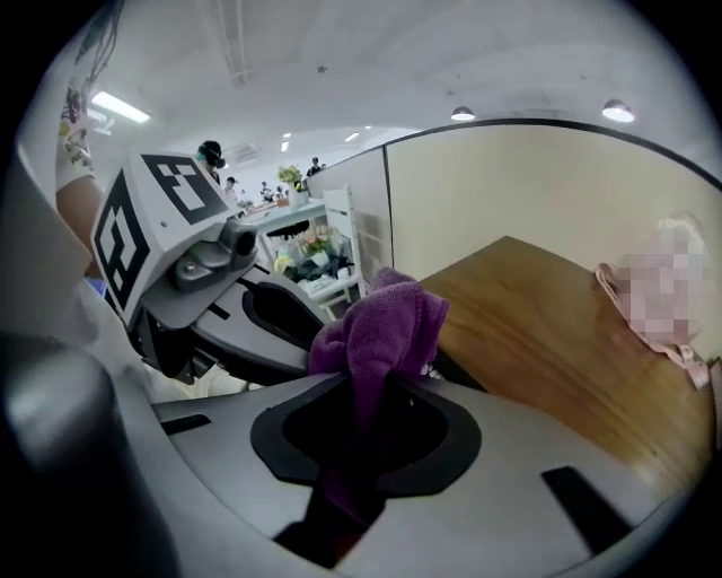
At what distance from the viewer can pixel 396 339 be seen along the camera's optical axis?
9.8cm

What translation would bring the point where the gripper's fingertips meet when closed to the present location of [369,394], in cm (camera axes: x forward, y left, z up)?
(-2.1, -0.7, -0.7)

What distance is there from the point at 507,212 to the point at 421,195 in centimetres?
30.0

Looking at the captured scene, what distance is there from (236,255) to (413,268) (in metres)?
0.712

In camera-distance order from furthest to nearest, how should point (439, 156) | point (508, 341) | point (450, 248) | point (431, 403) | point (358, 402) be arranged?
point (450, 248), point (439, 156), point (508, 341), point (358, 402), point (431, 403)

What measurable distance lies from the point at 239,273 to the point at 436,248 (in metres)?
0.594

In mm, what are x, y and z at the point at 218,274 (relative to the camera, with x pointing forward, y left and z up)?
(80, 89, 7)

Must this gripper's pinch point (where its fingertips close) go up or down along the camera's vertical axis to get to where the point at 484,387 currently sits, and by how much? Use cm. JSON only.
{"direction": "down", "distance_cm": 2.8}

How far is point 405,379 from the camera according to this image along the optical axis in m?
0.083

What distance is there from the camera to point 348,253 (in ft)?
2.835

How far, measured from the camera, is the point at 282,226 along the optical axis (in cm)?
98.3

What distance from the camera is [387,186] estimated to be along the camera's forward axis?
67.0 cm

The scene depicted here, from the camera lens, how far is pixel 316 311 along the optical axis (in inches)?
5.61

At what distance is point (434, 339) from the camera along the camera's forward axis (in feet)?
0.344

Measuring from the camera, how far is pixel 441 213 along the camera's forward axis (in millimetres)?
494

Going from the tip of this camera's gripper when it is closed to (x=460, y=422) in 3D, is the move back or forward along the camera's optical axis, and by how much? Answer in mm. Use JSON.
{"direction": "back", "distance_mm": 58}

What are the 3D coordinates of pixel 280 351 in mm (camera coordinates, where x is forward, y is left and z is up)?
(86, 51, -37)

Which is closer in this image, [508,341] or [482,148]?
[508,341]

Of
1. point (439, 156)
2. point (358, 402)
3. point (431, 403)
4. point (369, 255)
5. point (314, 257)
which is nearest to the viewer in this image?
point (431, 403)

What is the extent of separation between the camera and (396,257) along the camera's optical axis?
836mm

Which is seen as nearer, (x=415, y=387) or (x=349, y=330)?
(x=415, y=387)

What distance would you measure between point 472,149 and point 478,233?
21.9 centimetres

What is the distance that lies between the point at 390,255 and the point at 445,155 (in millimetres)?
538

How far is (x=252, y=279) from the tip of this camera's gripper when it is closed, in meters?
0.097

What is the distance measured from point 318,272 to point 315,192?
4.170 ft

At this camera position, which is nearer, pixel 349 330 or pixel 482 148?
pixel 349 330

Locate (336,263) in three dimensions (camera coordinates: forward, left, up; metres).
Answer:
(0.849, 0.167, 0.118)
